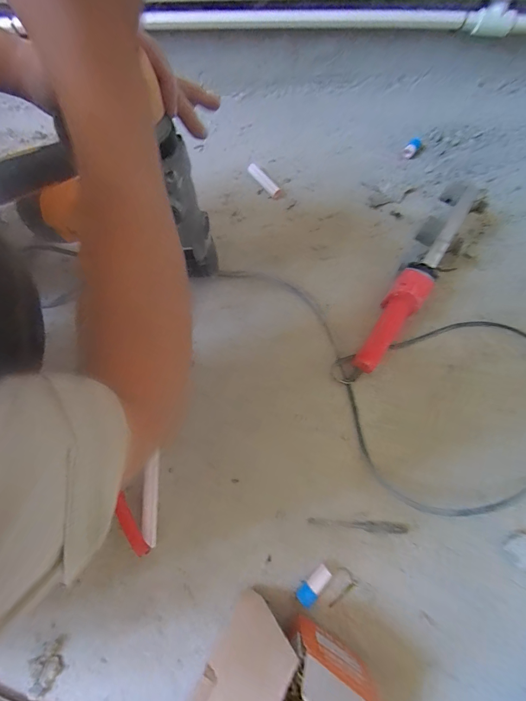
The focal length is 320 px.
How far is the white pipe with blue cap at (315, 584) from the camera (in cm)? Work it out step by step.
Endpoints: (326, 567), (300, 604)
True size ≈ 6.0 cm
Size in pixels = √((326 - 300)² + (604 - 567)²) = 45 px
Depth = focal length × true size / size in pixels = 320 × 6.0 / 45 = 42.7 cm
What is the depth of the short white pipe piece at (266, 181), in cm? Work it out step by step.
Endpoints: (249, 164), (278, 197)
True size ≈ 8.4 cm
Size in pixels = √((278 - 249)² + (197 - 164)²) = 44 px
Depth = focal length × true size / size in pixels = 320 × 8.4 / 44 = 61.1 cm
